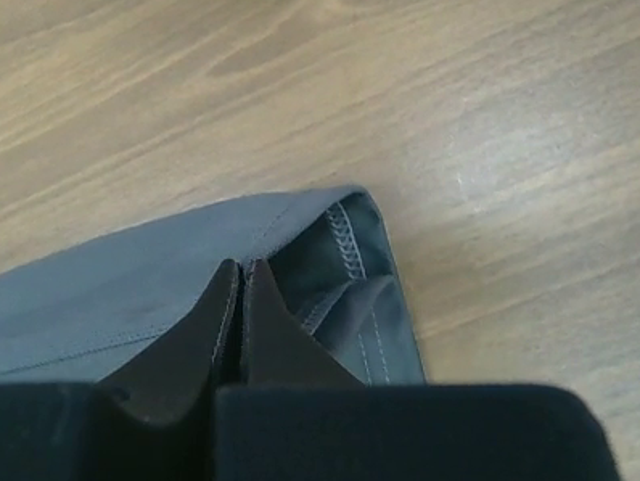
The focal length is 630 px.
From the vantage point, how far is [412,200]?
0.229 m

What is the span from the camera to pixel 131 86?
0.819 ft

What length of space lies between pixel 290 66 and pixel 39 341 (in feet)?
0.484

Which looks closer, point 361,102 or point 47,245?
point 361,102

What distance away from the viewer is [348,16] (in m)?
0.232

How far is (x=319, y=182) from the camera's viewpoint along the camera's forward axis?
23.5 centimetres

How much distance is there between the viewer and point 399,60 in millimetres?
229

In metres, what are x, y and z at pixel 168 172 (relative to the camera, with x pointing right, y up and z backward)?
(-0.061, 0.027, -0.247)

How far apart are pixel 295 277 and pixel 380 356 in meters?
0.040

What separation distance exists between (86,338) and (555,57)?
20.1cm

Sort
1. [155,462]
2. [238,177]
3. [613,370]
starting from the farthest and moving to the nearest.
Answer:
1. [238,177]
2. [613,370]
3. [155,462]

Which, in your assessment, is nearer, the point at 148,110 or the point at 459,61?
the point at 459,61

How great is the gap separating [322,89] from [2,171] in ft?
0.471

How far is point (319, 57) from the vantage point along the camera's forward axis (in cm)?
23.4

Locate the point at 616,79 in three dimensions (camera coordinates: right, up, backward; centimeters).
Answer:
(9.9, 5.4, -21.5)

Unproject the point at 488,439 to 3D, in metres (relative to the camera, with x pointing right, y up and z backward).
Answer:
(0.008, -0.010, -0.033)

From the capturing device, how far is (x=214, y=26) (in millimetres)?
242

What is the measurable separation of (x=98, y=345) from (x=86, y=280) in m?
0.027

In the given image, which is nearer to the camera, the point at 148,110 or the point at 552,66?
the point at 552,66

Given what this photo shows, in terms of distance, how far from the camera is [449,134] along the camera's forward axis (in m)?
0.226

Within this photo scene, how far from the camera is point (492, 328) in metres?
0.224

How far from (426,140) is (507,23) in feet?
0.162

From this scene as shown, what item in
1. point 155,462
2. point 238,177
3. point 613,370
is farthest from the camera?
point 238,177
